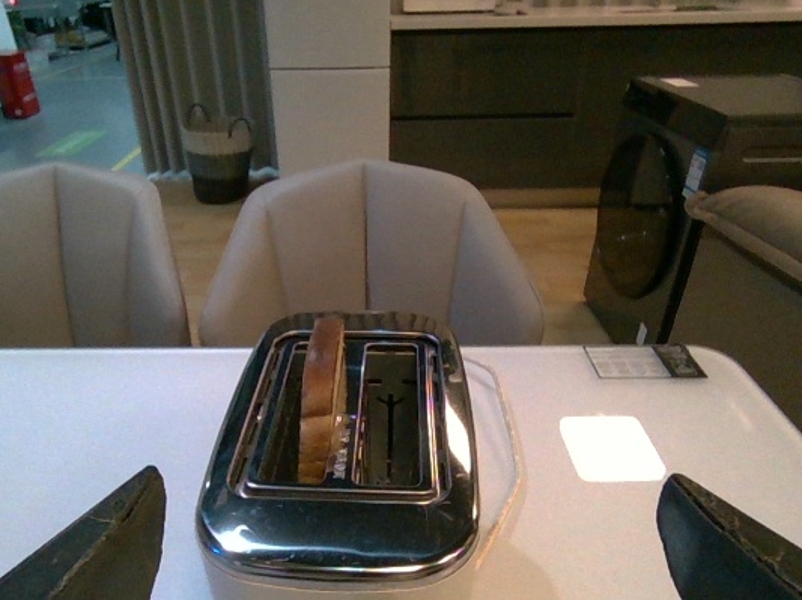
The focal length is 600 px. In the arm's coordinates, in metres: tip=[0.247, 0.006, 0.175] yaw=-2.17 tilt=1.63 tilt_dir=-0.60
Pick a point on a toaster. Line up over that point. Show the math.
Toaster: pixel (339, 561)
Going straight down, the gripper lands: below the picture
Offset right in the picture ≈ -0.023 m
Offset up in the picture ≈ 0.129 m
Picture right, in the arm's axes = (cos(yaw), sin(yaw)) = (cos(-2.17), sin(-2.17)) = (-0.564, -0.826)
Picture up, in the arm's axes = (-sin(yaw), cos(yaw)) = (0.826, -0.564)
Move = offset right * picture right + offset up * picture up = -0.023 * (-0.564, -0.826) + 0.129 * (0.826, -0.564) = (0.120, -0.054) m
Goal = tip + move = (0.247, 0.006) + (0.120, -0.054) = (0.367, -0.048) m
Distance to move = sqrt(0.120^2 + (-0.054)^2) = 0.132 m
Already lined up (within 0.02 m)? 0.132 >= 0.02, so no
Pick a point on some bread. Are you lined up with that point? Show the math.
Bread: pixel (319, 397)
Going straight down, the gripper lands: below the picture
Offset right in the picture ≈ -0.036 m
Offset up in the picture ≈ 0.218 m
Picture right, in the arm's axes = (cos(yaw), sin(yaw)) = (cos(-2.17), sin(-2.17)) = (-0.564, -0.826)
Picture up, in the arm's axes = (-sin(yaw), cos(yaw)) = (0.826, -0.564)
Move = offset right * picture right + offset up * picture up = -0.036 * (-0.564, -0.826) + 0.218 * (0.826, -0.564) = (0.200, -0.093) m
Goal = tip + move = (0.247, 0.006) + (0.200, -0.093) = (0.447, -0.087) m
Distance to move = sqrt(0.200^2 + (-0.093)^2) = 0.221 m
Lined up (within 0.02 m)? 0.221 >= 0.02, so no
